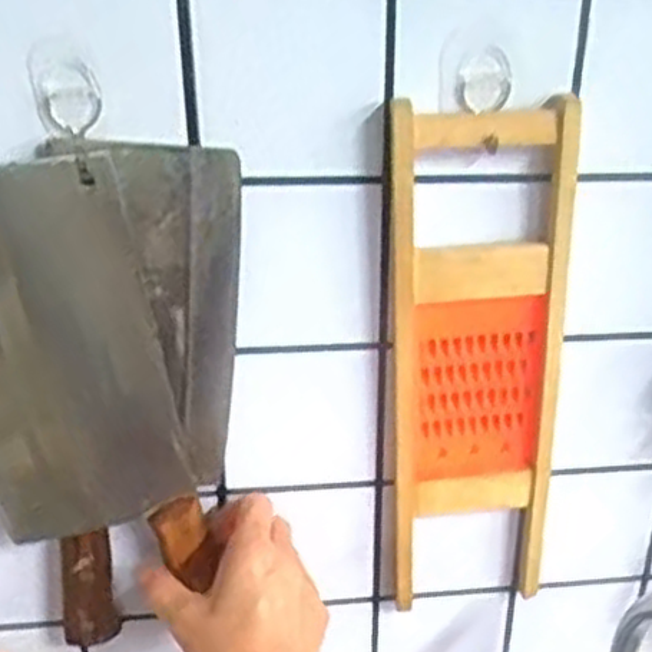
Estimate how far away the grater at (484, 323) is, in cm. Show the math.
Opposite edges: (524, 108), (524, 598)
Actual size ≈ 29.5 cm
Size in pixels = 598 − 108 = 490 px
Focal length ≈ 1010 px
Depth = focal length × actual size ÷ size in pixels = 1010 × 29.5 ÷ 490 = 60.8 cm
